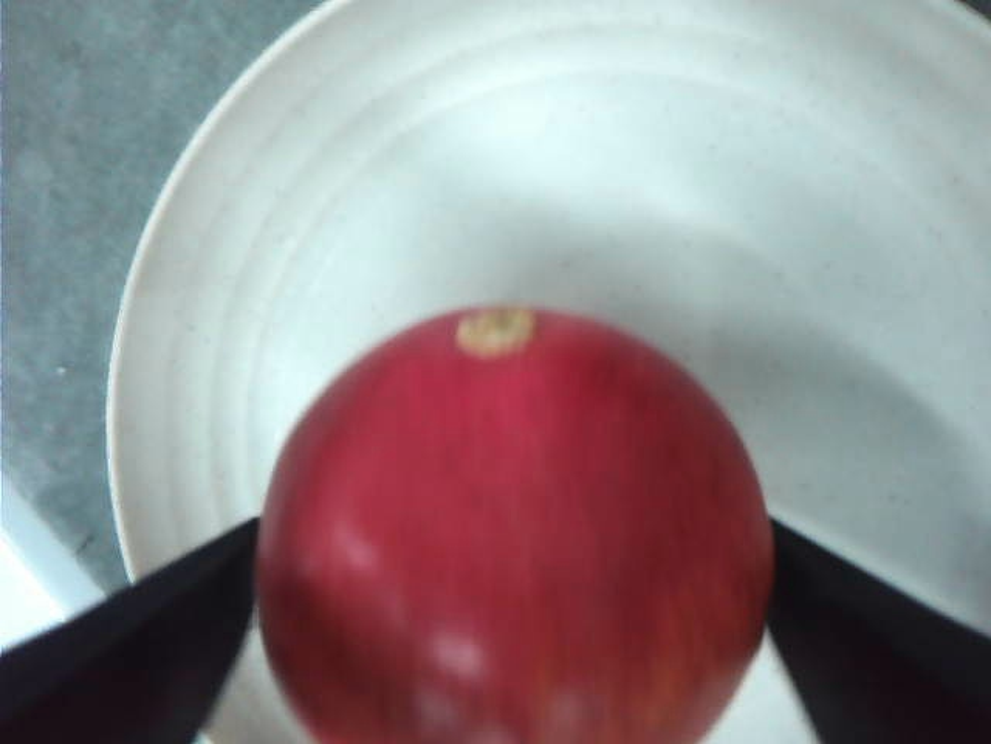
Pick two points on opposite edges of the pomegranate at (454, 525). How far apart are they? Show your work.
Physical size ~ 6.8 cm
Edge pixels: (262, 525), (768, 525)
Size in pixels = 768 - 262 = 506 px
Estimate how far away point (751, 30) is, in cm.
12.5
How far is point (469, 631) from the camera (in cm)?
7.7
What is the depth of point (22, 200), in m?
0.188
